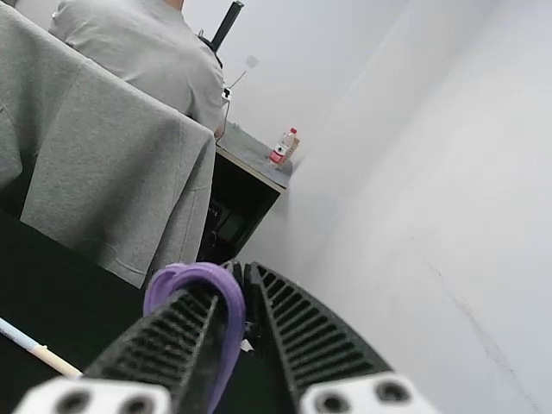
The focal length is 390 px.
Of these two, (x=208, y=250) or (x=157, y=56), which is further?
(x=208, y=250)

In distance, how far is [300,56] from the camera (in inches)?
79.42

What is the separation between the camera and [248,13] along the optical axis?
1.94 meters

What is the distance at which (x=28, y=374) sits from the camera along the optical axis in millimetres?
428

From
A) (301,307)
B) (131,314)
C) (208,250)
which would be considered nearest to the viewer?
(301,307)

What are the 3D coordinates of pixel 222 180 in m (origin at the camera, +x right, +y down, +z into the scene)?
(-0.227, -0.108, 1.856)

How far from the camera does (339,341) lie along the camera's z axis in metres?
0.09

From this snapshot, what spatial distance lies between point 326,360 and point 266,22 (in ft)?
6.86

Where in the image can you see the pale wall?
[449, 173]

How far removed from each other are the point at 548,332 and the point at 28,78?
39.72 inches

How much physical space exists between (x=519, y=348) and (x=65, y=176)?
0.90m

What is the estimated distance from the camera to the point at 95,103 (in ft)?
2.25

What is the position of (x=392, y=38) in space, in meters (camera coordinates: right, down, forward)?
(0.640, -0.864, 2.050)

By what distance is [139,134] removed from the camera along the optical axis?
714 mm

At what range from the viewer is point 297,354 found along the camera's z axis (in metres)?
0.09

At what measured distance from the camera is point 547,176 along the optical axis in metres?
0.89

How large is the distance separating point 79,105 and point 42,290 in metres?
0.33

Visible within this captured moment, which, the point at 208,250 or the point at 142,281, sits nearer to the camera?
the point at 142,281
